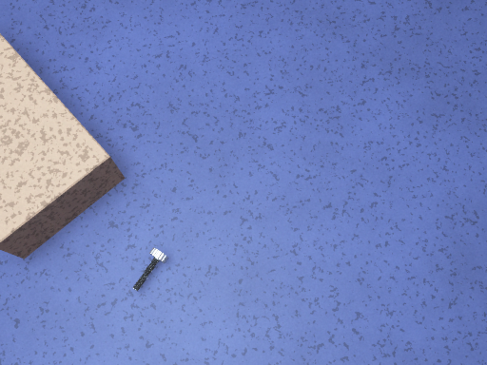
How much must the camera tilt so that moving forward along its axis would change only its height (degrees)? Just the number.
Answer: 19
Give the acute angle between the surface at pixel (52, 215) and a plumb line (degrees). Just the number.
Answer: 0
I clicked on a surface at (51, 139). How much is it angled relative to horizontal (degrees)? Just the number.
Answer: 0
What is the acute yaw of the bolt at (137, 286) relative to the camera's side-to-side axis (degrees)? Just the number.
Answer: 57
